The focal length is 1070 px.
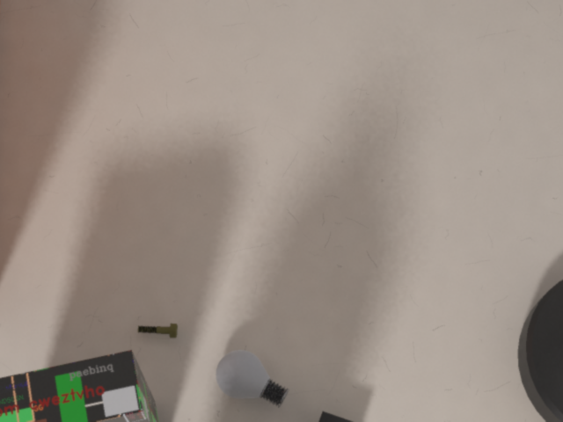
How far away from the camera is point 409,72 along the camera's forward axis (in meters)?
0.935

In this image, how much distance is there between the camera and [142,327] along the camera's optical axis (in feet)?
2.758

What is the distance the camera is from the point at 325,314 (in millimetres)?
857

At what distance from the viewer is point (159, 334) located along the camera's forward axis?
84.8 centimetres

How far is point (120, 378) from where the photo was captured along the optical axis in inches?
25.81

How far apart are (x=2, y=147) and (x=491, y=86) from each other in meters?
0.421

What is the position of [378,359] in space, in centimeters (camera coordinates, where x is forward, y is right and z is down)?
(84.6, 7.7, 11.7)

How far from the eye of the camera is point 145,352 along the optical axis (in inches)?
33.17

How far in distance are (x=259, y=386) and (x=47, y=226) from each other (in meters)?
0.221

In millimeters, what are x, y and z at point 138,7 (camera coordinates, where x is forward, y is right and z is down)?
(948, -126, -179)

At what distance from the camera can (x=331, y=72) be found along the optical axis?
93.2cm

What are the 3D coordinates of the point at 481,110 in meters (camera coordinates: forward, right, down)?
(0.924, 0.173, -0.087)

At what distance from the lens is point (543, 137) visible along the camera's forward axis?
917mm

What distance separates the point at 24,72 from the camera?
3.028 feet
